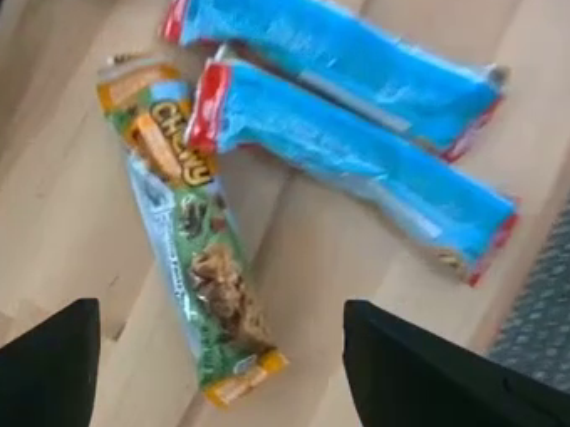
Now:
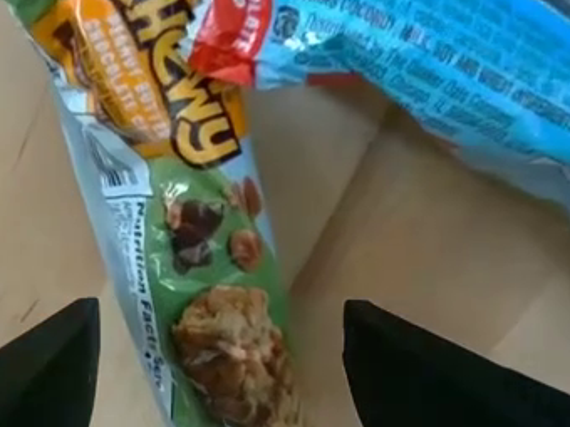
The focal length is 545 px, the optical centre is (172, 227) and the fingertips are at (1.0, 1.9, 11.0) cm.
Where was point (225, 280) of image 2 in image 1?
[210, 241]
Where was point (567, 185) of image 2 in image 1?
[367, 187]
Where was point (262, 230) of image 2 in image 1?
[228, 217]
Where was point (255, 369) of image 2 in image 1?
[229, 287]
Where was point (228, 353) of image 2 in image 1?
[215, 279]
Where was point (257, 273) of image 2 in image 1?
[225, 235]
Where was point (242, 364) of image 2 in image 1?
[222, 284]
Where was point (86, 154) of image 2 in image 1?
[143, 192]
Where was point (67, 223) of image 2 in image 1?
[133, 232]
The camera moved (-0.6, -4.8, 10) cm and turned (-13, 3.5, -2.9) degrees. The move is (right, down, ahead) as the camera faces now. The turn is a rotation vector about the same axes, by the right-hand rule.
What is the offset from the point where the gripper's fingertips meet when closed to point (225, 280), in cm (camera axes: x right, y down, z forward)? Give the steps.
In image 1: (210, 241)
Lens distortion: small
Without the rotation = (210, 241) rotated by (13, -3.5, 2.9) degrees = (179, 117)
Shift in y = 117 − 280 = -163 px
Pixels from centre = 117 − 227 = -110 px
Depth = (focal length × move down − pixels from centre × move ahead) / shift = (545 × (-4.8) − (-110) × 10) / (-163) = (-2616 − (-1100)) / (-163) = -1516 / (-163) = 9.3 cm
Right of the camera = (x − centre x) × depth / focal length = (225 − 172) × 9.3 / 545 = 0.9 cm
Down from the camera = (y − centre y) × depth / focal length = (280 − 227) × 9.3 / 545 = 0.9 cm
From the fingertips = (right, down, depth) − fingertips = (0.9, 0.9, 9.3) − (1.0, 1.9, 11.0) = (-0.1, -1.0, -1.7) cm
Is that point where the fingertips would close? maybe
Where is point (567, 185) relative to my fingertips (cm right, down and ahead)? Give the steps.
In image 1: (367, 187)
Lens distortion: small
Without the rotation = (367, 187) rotated by (13, -3.5, 2.9) degrees = (342, 70)
Shift in x = 342 − 567 = -225 px
Pixels from centre = 342 − 172 = 170 px
Depth = (focal length × move right − pixels from centre × move ahead) / shift = (545 × (-0.6) − 170 × 10) / (-225) = (-327 − 1700) / (-225) = -2027 / (-225) = 9.0 cm
Right of the camera = (x − centre x) × depth / focal length = (567 − 172) × 9.0 / 545 = 6.5 cm
Down from the camera = (y − centre y) × depth / focal length = (185 − 227) × 9.0 / 545 = -0.7 cm
From the fingertips = (right, down, depth) − fingertips = (6.5, -0.7, 9.0) − (1.0, 1.9, 11.0) = (5.5, -2.6, -2.0) cm
Is that point where the fingertips would close? no
